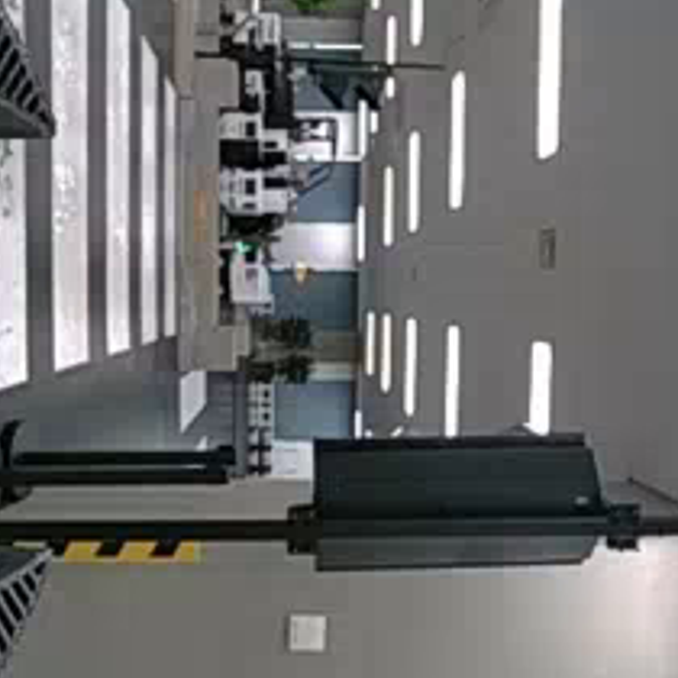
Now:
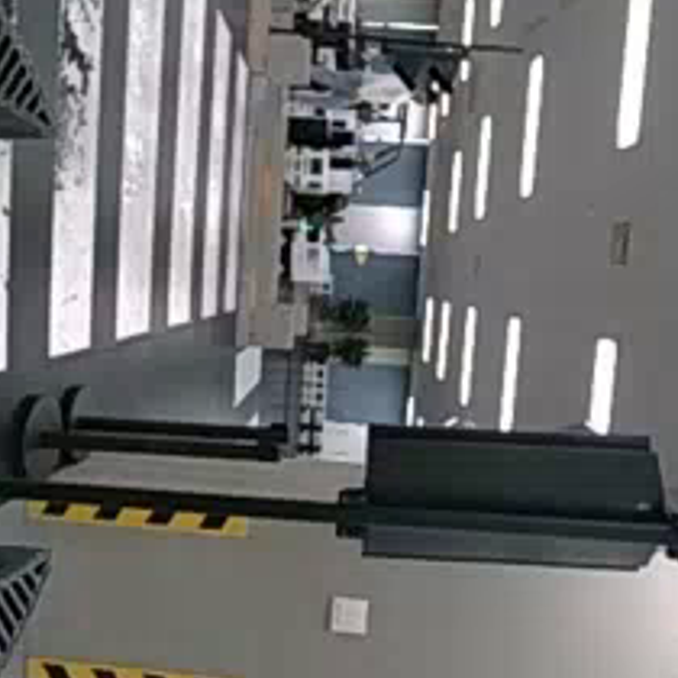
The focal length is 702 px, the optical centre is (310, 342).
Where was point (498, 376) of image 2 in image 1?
[441, 384]
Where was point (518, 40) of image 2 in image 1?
[439, 57]
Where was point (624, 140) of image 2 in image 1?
[544, 150]
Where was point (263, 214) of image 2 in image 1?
[199, 237]
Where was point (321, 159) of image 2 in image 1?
[254, 180]
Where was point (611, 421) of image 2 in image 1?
[550, 421]
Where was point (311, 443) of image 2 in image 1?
[261, 464]
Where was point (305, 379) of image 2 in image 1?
[251, 399]
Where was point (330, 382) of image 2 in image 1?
[277, 401]
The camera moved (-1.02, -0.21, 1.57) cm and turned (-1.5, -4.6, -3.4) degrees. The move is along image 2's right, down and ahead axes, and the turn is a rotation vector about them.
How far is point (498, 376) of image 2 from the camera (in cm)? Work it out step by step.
Match in image 1: (441, 384)
Lens distortion: small
Without the rotation = (441, 384) rotated by (1.5, 4.6, 3.4) degrees = (498, 376)
Disparity in x = 498 − 498 = 0 px, too small to triangulate
Depth ≈ 679.0 cm
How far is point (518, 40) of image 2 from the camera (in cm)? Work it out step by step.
Match in image 1: (439, 57)
Lens distortion: small
Without the rotation = (439, 57) rotated by (1.5, 4.6, 3.4) degrees = (518, 40)
Disparity in x = 518 − 518 = 0 px, too small to triangulate
Depth ≈ 707.3 cm
